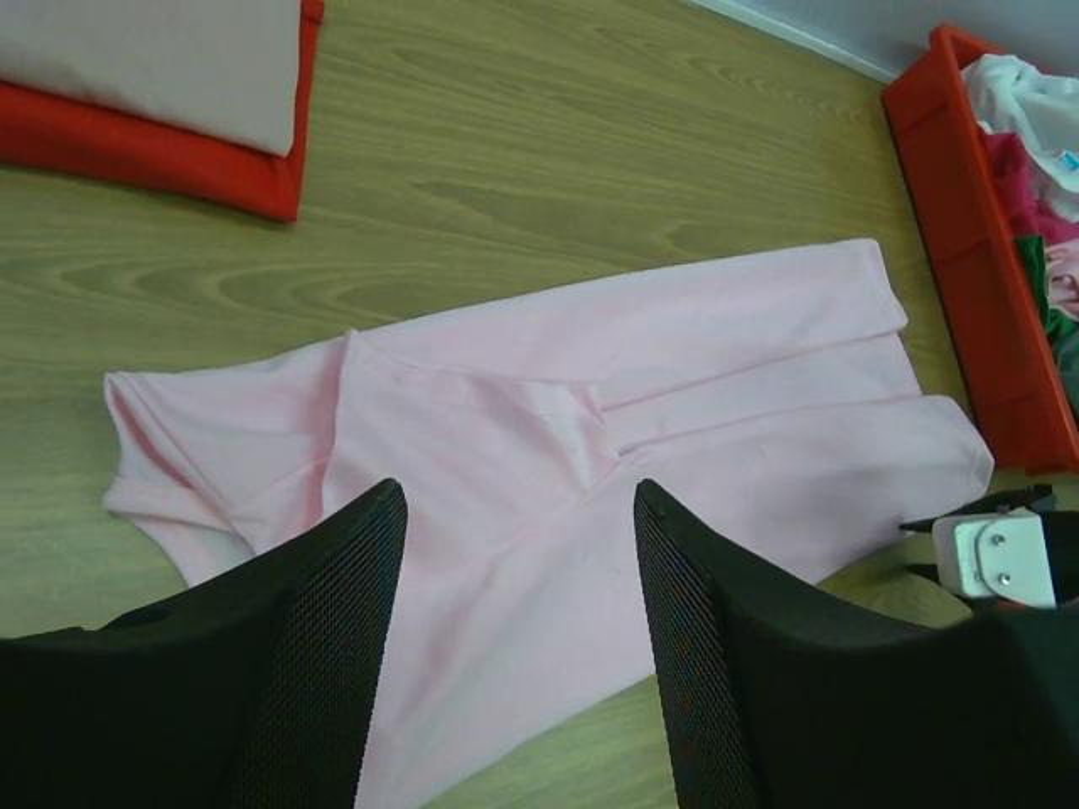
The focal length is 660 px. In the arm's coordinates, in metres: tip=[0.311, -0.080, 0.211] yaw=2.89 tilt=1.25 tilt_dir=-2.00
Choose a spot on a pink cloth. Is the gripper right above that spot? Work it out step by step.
Pink cloth: at (751, 383)
Where the gripper would land: (340, 571)
Offset right in the image ≈ 0.274 m
Offset up in the image ≈ 0.142 m
Image right, in the arm's axes = (cos(yaw), sin(yaw)) = (cos(2.89), sin(2.89)) = (-0.969, 0.249)
Image up, in the arm's axes = (-sin(yaw), cos(yaw)) = (-0.249, -0.969)
Move = offset right × image right + offset up × image up = 0.274 × (-0.969, 0.249) + 0.142 × (-0.249, -0.969) = (-0.301, -0.069) m
Target = tip + move = (0.311, -0.080) + (-0.301, -0.069) = (0.010, -0.149) m
Length of the move = √((-0.301)² + (-0.069)²) = 0.309 m
Lined up (within 0.02 m)? 0.309 ≥ 0.02, so no
